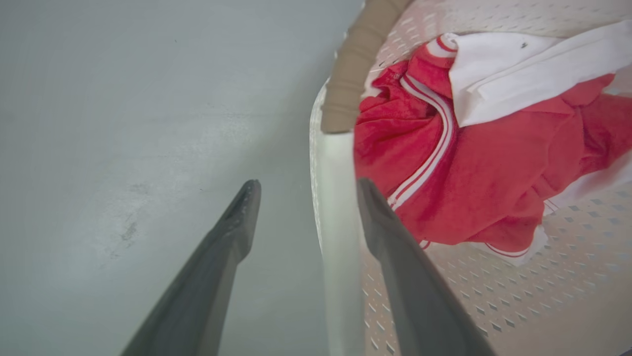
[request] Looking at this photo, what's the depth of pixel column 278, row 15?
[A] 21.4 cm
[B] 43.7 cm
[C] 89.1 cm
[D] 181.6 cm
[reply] A
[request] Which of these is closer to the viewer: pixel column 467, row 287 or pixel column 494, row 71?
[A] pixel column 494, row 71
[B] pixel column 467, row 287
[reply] A
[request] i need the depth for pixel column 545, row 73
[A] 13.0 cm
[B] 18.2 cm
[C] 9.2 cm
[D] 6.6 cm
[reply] B
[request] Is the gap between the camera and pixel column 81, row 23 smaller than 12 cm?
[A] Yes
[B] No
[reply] B
